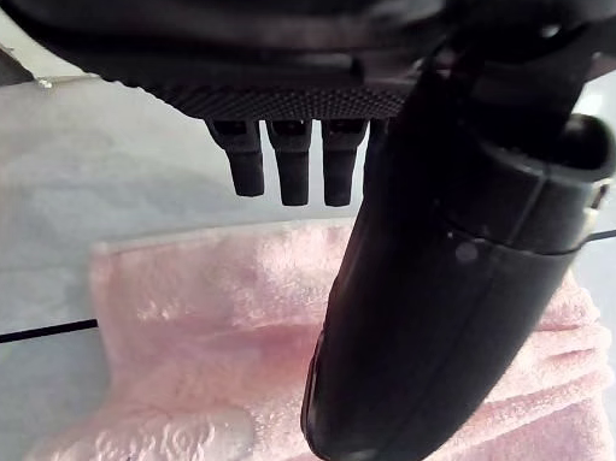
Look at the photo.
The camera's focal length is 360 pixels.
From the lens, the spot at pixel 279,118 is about 8.3 centimetres away.
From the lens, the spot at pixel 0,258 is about 30.2 centimetres away.
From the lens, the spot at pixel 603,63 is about 4.4 centimetres away.
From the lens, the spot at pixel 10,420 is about 28.0 centimetres away.
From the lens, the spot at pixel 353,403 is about 6.1 centimetres away.
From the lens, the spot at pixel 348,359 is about 5.9 centimetres away.
